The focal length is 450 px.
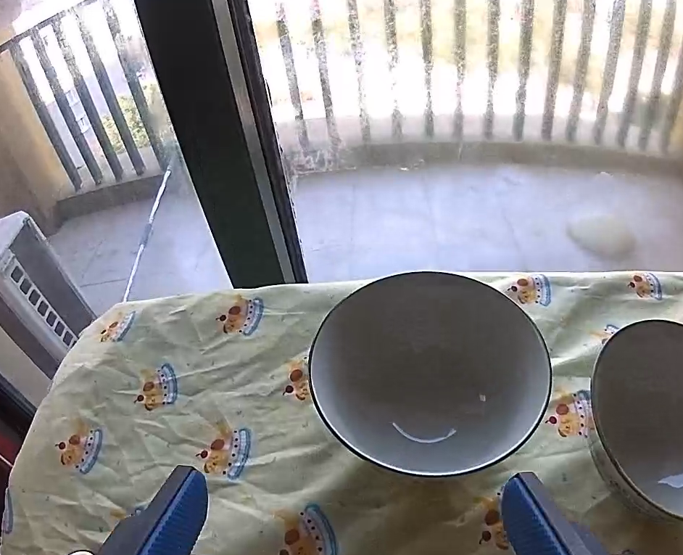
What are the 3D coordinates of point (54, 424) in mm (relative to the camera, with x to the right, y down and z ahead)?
(-222, 102, 276)

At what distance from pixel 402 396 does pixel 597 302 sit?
19.8 cm

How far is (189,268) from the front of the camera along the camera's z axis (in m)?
1.536

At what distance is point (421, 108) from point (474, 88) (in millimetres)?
64

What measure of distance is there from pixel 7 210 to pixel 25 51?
0.782 m

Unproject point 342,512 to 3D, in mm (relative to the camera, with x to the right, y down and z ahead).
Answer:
(0, 135, 233)

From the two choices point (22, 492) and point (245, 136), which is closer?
point (22, 492)

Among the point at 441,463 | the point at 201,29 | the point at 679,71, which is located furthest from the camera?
the point at 679,71

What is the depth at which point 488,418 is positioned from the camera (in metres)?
0.230

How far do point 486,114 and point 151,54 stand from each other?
35.4cm

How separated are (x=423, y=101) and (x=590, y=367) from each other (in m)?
0.327

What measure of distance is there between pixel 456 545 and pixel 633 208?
0.551 metres

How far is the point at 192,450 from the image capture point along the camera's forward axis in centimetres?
27.3

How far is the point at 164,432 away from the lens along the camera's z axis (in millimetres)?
285

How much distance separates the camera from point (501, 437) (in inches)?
8.09

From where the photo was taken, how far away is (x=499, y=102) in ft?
1.502

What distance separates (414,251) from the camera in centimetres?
62.2

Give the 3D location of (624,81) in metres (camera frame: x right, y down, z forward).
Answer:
(0.326, -0.249, 0.416)

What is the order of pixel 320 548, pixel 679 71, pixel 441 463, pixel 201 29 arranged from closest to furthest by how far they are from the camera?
pixel 441 463, pixel 320 548, pixel 201 29, pixel 679 71

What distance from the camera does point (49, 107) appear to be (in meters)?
1.696

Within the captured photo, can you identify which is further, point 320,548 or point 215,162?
point 215,162

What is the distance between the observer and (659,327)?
224mm

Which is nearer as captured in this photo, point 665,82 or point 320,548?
point 320,548
